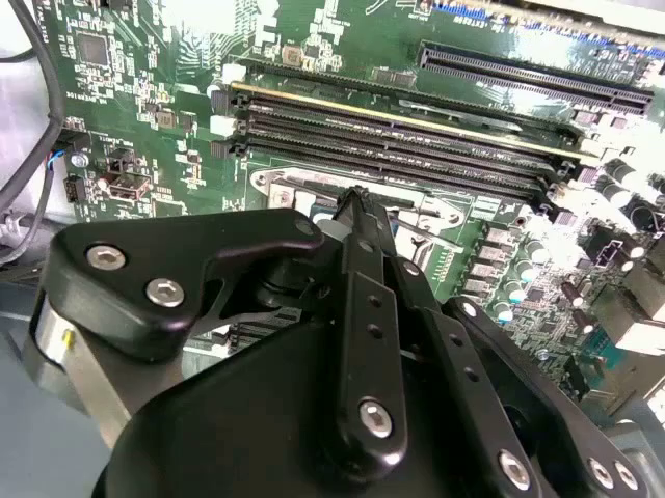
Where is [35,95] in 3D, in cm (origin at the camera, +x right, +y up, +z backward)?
(-14.0, 7.1, -19.3)

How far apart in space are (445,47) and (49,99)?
16.7cm

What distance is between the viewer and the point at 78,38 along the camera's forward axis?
0.550ft

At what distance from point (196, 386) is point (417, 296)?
0.07 meters

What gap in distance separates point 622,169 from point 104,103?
232 mm

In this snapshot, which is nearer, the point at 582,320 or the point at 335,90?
the point at 335,90

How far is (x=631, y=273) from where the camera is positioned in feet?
0.67

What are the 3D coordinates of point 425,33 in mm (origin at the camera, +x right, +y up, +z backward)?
(36, 81, -157)

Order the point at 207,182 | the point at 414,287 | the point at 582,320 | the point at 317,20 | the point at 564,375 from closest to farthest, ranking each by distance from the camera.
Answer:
1. the point at 414,287
2. the point at 317,20
3. the point at 207,182
4. the point at 582,320
5. the point at 564,375

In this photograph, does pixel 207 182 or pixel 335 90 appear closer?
pixel 335 90

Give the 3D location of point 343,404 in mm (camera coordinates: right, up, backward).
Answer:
(2, -25, -64)

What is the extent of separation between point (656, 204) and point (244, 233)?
189 mm

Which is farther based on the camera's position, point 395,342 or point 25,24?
point 25,24

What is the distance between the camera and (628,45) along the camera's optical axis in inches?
6.04

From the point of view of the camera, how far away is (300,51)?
16.2 centimetres

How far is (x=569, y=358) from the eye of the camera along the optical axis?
0.25 metres

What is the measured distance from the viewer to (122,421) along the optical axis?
6.6 centimetres

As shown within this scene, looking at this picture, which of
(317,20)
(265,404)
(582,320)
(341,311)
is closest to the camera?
(265,404)

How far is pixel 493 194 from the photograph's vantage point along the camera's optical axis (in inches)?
7.58

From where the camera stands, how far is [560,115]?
16.7 cm

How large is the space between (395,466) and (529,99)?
156 mm

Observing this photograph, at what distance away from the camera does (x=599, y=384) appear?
0.23 meters

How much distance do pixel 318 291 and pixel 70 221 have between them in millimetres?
182
